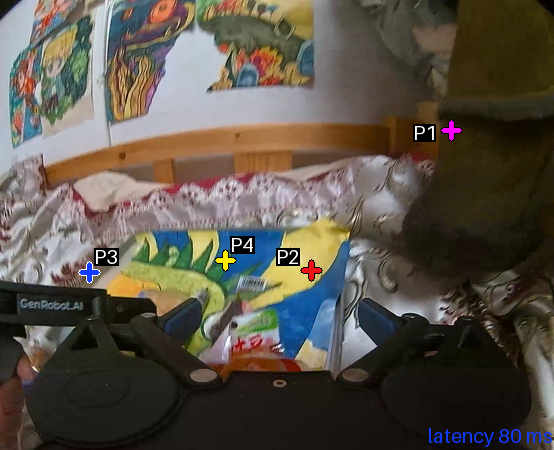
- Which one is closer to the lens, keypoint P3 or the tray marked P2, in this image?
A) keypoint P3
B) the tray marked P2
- B
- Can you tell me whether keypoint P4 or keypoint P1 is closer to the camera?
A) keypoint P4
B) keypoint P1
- B
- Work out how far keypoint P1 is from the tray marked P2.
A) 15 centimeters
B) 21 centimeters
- B
